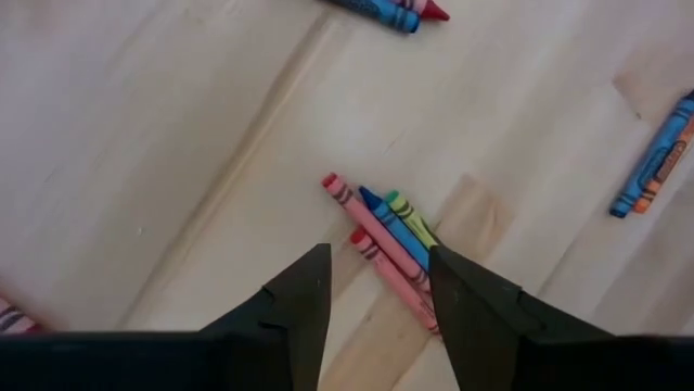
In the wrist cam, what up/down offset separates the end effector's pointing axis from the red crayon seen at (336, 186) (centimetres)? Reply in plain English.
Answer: Measured in the wrist cam image, the red crayon seen at (336, 186)'s vertical distance from the end effector's aim line is 0.4 centimeters up.
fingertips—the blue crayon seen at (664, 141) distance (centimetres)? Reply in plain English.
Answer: The Euclidean distance from the gripper fingertips to the blue crayon seen at (664, 141) is 20.8 centimeters.
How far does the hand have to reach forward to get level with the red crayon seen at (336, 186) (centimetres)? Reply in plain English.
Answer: The forward offset of the red crayon seen at (336, 186) from the gripper's fingertips along the gripper's pointing direction is 6.1 centimeters.
